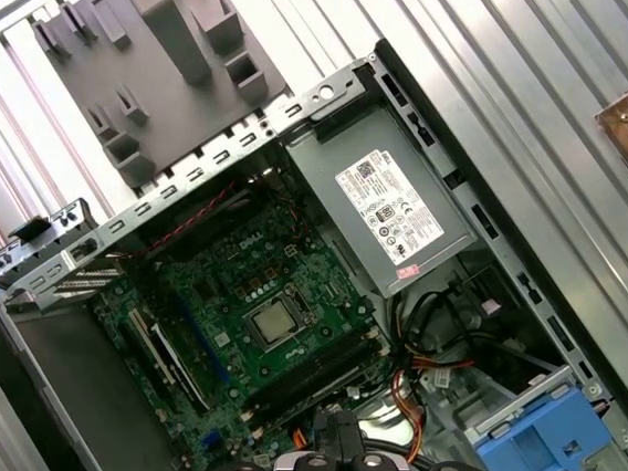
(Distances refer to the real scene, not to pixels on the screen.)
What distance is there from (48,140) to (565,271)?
58.5 centimetres

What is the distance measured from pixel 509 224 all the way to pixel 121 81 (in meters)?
0.427

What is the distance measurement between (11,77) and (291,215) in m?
0.360

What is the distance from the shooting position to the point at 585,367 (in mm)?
293

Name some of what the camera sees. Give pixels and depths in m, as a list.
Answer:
- green motherboard (242, 320): 0.450 m

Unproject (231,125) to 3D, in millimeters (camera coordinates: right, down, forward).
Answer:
(-91, -121, 482)

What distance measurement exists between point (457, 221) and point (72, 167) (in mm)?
413

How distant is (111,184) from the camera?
479 millimetres

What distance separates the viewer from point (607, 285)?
0.463 meters

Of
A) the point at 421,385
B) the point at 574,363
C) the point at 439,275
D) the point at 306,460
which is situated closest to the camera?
the point at 306,460

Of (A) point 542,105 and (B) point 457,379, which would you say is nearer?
(B) point 457,379

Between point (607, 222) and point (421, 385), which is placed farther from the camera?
point (607, 222)

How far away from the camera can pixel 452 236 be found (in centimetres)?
31.2

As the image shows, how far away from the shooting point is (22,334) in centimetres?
34.6

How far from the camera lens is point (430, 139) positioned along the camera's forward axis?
309 mm

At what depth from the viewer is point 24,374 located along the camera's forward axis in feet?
0.976

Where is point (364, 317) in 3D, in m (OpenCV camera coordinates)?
(0.052, 0.085, 0.449)

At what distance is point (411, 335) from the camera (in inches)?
17.44
